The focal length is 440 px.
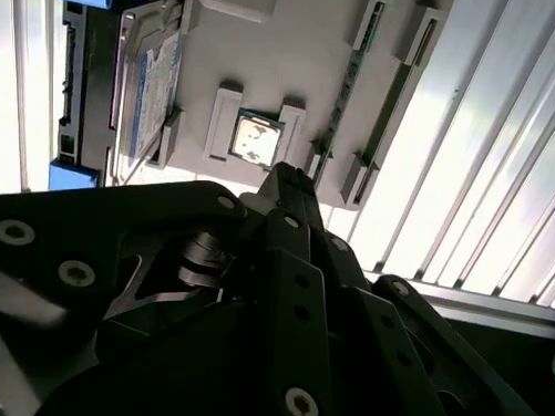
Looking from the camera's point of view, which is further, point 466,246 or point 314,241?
point 466,246

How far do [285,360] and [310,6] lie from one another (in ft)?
0.900

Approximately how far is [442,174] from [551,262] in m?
0.147

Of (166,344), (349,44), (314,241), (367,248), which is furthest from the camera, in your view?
(367,248)

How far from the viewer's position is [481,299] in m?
0.430

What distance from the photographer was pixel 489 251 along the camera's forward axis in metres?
0.403

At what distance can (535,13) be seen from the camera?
0.310 meters

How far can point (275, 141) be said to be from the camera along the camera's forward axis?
0.328m

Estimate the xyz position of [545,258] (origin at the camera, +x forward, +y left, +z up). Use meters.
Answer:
(0.407, -0.244, -0.046)

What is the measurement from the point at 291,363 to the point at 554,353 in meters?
0.504

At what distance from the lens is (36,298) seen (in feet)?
0.214

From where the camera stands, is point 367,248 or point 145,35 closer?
point 145,35

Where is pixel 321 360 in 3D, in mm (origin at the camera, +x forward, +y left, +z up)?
(75, -8, -26)

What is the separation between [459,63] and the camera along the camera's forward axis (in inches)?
12.77

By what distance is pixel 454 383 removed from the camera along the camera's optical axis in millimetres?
99

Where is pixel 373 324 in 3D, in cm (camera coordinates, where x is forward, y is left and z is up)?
(9.0, -2.0, -2.4)

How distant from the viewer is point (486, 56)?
0.322 metres

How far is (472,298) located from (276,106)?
27.0cm

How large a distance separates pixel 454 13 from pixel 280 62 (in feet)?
0.403

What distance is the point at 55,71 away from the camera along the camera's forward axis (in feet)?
1.039

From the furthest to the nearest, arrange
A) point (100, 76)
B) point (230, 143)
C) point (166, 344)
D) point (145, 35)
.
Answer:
1. point (230, 143)
2. point (145, 35)
3. point (100, 76)
4. point (166, 344)

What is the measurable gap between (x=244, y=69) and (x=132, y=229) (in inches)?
9.63

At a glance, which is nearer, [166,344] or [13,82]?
[166,344]
